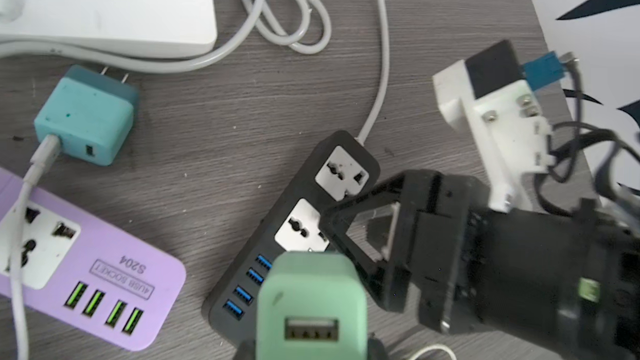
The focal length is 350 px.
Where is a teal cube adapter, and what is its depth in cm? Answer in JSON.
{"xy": [87, 113], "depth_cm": 19.6}
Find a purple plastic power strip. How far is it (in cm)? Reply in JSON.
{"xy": [104, 252], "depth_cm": 18.7}
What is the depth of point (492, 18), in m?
0.435
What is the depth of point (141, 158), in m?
0.234
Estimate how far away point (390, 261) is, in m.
0.165
